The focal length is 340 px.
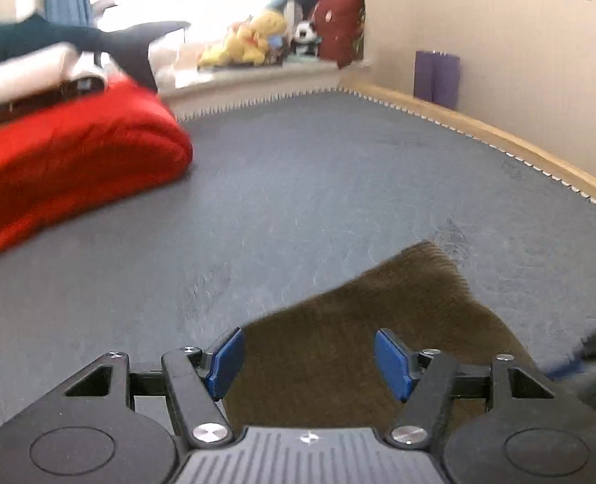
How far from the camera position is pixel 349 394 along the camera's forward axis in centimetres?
25.8

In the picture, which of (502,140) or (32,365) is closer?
(32,365)

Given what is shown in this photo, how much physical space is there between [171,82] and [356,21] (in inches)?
31.79

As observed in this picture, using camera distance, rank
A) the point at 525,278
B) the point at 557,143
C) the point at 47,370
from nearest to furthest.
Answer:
the point at 47,370 → the point at 525,278 → the point at 557,143

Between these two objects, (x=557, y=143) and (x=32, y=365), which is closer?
(x=32, y=365)

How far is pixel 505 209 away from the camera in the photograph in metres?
0.513

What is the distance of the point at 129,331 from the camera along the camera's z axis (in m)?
0.367

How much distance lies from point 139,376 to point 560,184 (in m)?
0.822

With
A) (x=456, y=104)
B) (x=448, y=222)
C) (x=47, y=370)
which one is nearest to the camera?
(x=47, y=370)

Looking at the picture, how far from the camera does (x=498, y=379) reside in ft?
0.243

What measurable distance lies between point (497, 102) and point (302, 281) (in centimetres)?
121.0

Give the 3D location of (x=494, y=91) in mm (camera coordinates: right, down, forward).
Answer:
(772, -611, 1096)

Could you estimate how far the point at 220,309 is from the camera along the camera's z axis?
0.388 meters

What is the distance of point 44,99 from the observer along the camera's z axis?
1.873 feet

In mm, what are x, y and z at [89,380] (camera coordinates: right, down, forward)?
(-58, 37, 75)

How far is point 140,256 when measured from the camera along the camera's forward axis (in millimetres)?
485

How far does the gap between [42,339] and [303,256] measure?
0.390 metres

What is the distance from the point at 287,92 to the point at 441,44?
0.722 metres

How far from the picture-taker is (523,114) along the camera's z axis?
1018 millimetres

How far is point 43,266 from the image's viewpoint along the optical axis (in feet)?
1.585

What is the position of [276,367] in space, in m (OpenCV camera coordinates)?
(-0.020, 0.110, 0.284)

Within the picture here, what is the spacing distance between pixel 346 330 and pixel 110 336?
283 millimetres

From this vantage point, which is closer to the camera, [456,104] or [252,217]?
[252,217]
